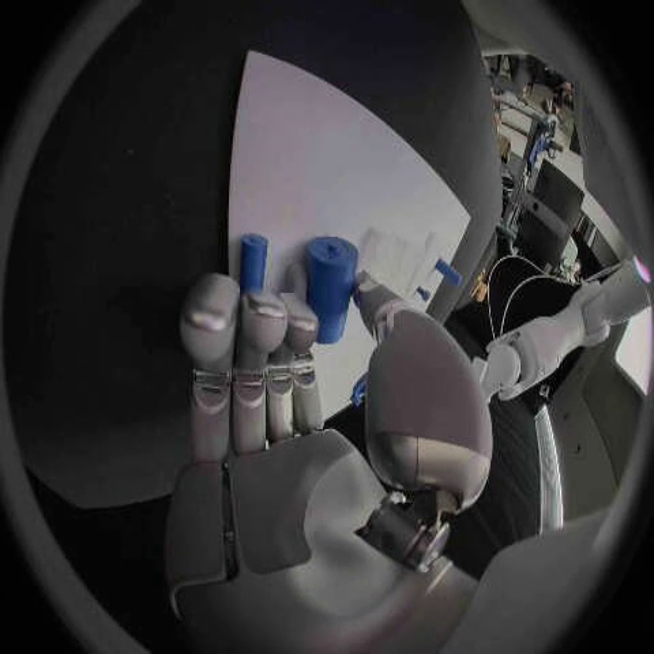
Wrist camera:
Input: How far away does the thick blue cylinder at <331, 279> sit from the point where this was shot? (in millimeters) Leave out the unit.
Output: 114
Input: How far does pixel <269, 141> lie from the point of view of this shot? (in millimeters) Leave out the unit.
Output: 70
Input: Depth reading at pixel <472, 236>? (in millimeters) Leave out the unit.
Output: 323
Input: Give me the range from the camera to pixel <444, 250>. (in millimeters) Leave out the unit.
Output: 252
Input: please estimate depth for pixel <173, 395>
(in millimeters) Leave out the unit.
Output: 123
